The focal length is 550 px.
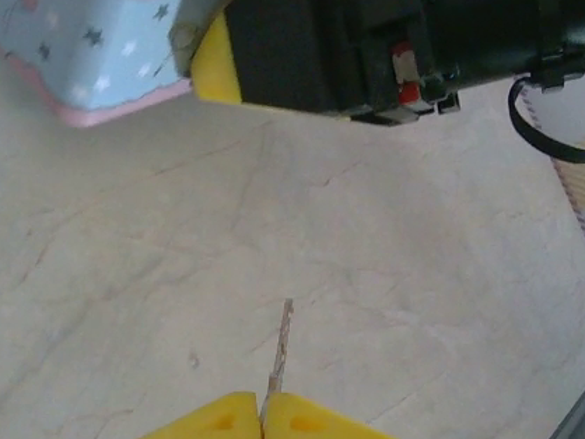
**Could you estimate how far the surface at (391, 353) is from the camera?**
346 mm

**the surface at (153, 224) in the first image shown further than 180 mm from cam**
yep

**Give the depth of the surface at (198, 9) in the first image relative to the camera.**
203 mm

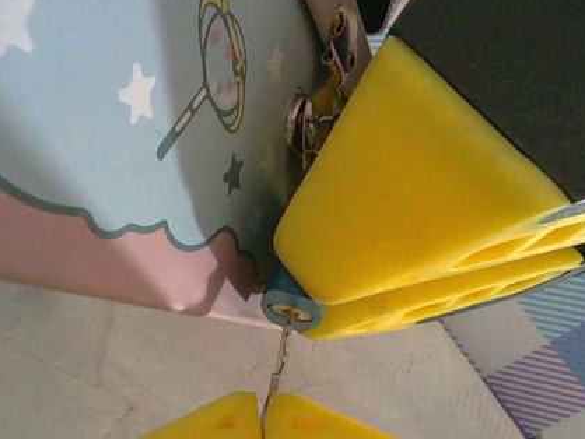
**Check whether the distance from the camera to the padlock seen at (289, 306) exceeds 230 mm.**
nope

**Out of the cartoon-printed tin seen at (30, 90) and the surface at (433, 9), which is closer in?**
the cartoon-printed tin seen at (30, 90)

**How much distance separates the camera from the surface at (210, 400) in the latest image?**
261 mm

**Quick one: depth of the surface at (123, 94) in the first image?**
210 mm

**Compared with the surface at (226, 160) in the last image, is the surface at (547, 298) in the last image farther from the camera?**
yep

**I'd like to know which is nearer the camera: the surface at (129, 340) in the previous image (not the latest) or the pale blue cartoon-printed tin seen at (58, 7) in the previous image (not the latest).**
the pale blue cartoon-printed tin seen at (58, 7) in the previous image (not the latest)

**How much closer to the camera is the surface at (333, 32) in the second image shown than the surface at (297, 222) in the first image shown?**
229 mm

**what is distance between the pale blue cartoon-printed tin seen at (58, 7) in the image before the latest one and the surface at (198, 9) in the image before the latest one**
50 mm

